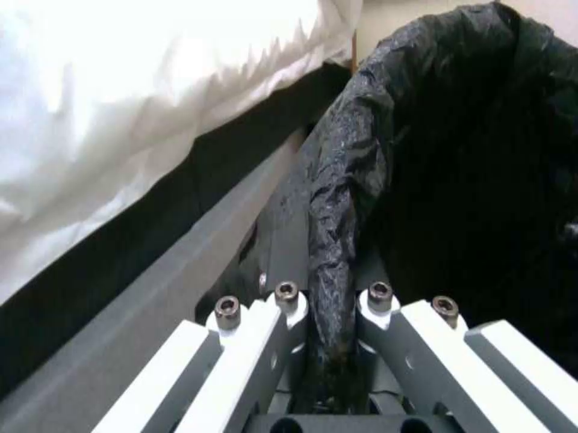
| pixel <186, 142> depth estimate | 40.7 centimeters |
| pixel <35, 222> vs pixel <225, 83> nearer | Pixel <35, 222> |
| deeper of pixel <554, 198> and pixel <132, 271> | Pixel <132, 271> |
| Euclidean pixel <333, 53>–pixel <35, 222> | 77.0 centimeters |
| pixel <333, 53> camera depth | 84.4 centimeters |
